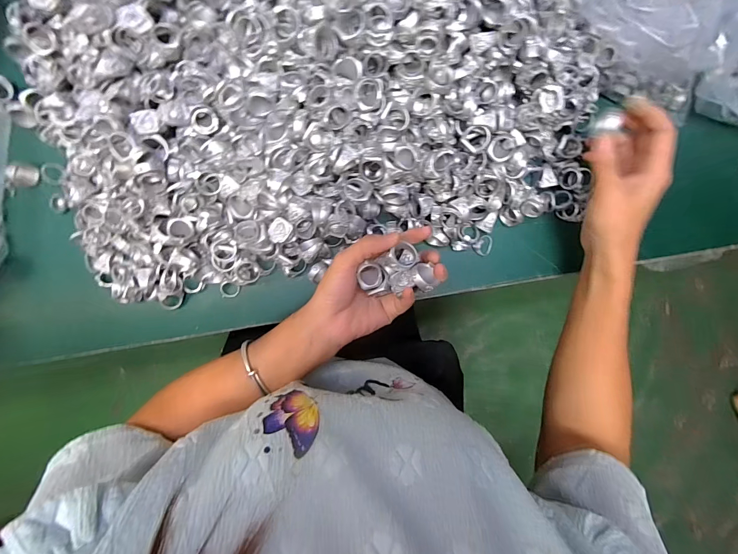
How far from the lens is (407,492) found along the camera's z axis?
211 millimetres

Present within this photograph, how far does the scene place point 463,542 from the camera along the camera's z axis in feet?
0.634

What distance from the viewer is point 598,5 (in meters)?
0.332

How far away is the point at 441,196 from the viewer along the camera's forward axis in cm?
36.3

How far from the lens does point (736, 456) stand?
1.176 m

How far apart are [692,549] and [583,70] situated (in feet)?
5.793

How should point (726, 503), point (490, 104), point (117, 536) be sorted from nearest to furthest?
point (117, 536), point (490, 104), point (726, 503)

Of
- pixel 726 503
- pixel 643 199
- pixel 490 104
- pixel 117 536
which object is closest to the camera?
pixel 117 536

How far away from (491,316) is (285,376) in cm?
91.8

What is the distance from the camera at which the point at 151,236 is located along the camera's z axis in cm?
35.1

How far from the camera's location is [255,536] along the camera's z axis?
176mm

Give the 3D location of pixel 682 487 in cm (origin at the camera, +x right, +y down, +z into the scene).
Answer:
(110.1, 73.6, 123.4)

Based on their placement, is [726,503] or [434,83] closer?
[434,83]

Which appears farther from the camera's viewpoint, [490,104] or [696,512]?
[696,512]

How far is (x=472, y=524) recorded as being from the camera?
200 mm

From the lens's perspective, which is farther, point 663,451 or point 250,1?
point 663,451

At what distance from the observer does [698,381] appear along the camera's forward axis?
116.8cm

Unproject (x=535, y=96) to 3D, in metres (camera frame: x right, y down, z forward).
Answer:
(0.162, -0.175, 0.342)

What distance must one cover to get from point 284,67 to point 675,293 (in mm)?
1391

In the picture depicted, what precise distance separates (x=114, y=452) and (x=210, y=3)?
37.9 cm

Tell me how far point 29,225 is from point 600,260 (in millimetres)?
607

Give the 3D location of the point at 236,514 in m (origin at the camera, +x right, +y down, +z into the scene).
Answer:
(-0.071, 0.128, 0.189)

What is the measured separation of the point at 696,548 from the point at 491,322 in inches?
44.92
